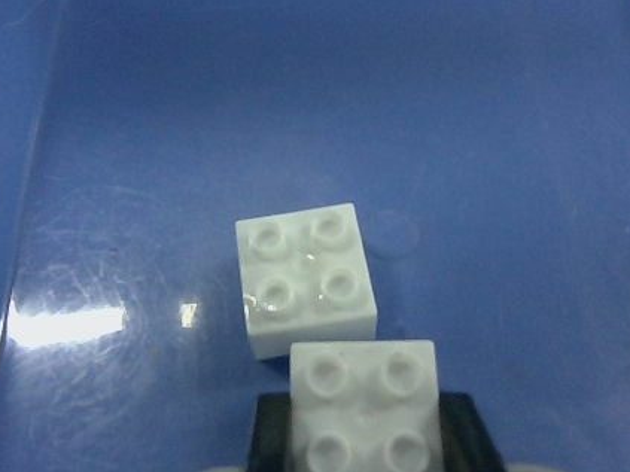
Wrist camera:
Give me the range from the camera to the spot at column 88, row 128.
22.1 centimeters from the camera.
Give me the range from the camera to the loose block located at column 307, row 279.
17.2 centimeters from the camera.
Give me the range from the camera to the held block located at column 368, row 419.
14.6 centimeters from the camera.
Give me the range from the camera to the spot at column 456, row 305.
18.8 centimeters from the camera.
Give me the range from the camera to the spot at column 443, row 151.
21.0 centimeters from the camera.
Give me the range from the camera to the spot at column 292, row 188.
20.7 centimeters from the camera.
